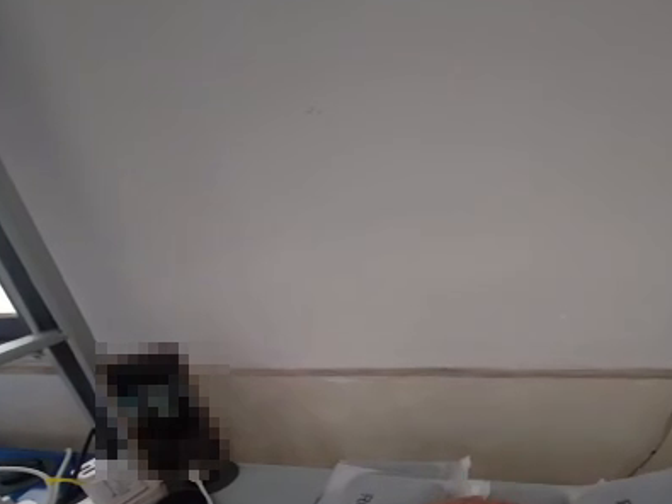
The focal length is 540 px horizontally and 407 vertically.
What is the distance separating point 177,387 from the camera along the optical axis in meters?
0.54

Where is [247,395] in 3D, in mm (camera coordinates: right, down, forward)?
(-110, 243, 675)

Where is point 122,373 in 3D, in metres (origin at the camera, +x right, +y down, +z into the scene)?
(-0.200, 0.157, 0.530)

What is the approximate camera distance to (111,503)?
0.49 metres

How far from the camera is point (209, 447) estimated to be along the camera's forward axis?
53.4cm

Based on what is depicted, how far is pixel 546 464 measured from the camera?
0.50 metres

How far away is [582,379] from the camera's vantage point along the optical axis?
48.0 centimetres

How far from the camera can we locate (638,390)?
0.46 meters

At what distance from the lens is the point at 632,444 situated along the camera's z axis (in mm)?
461

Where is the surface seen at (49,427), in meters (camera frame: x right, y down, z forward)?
(-0.412, 0.343, 0.804)

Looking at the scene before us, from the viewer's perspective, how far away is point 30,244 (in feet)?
1.85

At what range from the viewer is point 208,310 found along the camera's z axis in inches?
23.39
